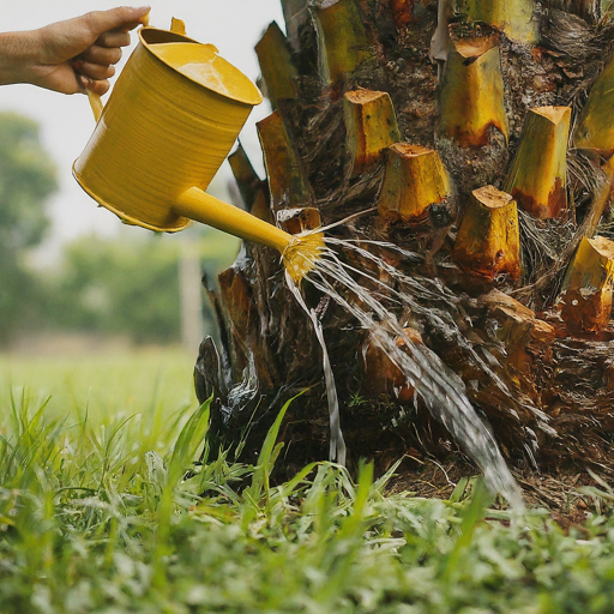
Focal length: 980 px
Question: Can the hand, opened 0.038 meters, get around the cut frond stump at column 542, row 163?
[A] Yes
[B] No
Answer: [B] No

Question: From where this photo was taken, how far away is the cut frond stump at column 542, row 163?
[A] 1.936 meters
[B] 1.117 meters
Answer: [B] 1.117 meters

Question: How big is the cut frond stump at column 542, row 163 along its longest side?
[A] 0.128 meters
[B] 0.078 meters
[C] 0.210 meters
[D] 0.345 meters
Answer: [A] 0.128 meters

